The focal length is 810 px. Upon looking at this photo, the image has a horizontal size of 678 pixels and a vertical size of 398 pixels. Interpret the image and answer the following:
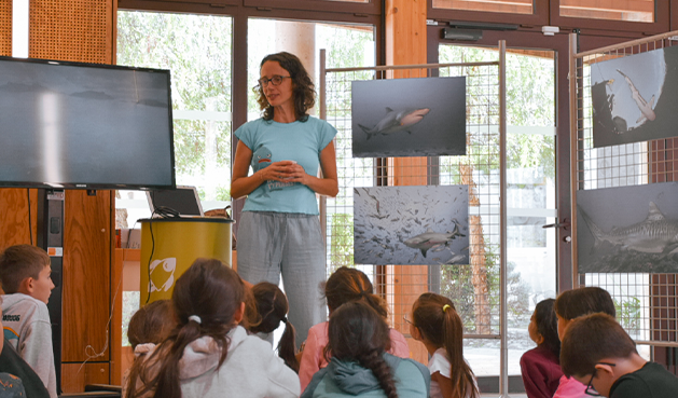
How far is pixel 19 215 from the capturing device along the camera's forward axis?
421 centimetres

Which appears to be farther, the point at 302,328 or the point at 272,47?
the point at 272,47

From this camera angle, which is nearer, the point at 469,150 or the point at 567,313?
the point at 567,313

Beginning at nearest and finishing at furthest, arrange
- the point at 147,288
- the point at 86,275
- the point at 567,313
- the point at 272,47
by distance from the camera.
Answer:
1. the point at 567,313
2. the point at 147,288
3. the point at 86,275
4. the point at 272,47

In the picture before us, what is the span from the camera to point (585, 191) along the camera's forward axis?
4.28m

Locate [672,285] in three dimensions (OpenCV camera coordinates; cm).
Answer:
(223, 58, 544)

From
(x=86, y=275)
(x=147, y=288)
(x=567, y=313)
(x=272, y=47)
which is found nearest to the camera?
(x=567, y=313)

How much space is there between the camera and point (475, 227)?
514cm

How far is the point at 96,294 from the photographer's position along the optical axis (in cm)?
430

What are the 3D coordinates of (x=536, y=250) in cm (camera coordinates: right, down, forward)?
(132, 35, 542)

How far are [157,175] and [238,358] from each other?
204 cm

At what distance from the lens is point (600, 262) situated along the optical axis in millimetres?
4207

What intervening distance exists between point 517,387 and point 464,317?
2.32 ft

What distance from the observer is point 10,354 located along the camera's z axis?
2198 millimetres

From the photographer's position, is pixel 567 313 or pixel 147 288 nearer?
pixel 567 313

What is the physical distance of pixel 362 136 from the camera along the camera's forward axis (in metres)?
4.44

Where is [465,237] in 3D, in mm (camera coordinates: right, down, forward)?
(676, 208, 4342)

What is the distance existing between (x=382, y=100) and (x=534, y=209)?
1572mm

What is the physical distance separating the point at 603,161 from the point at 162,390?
4396mm

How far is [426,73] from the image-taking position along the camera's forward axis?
5182 mm

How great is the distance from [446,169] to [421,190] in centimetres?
90

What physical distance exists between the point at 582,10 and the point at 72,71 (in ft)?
11.8

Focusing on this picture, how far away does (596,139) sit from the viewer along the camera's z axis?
4.28 m
